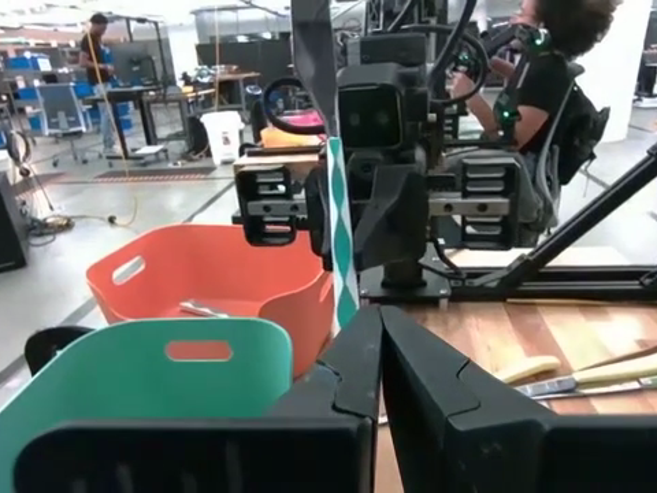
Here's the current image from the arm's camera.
Which is closest to the camera between point (297, 148) and point (71, 401)?
point (71, 401)
What depth does the camera see point (307, 323) at?
about 463 mm
what is distance between point (307, 323) and point (71, 401)
about 217 mm
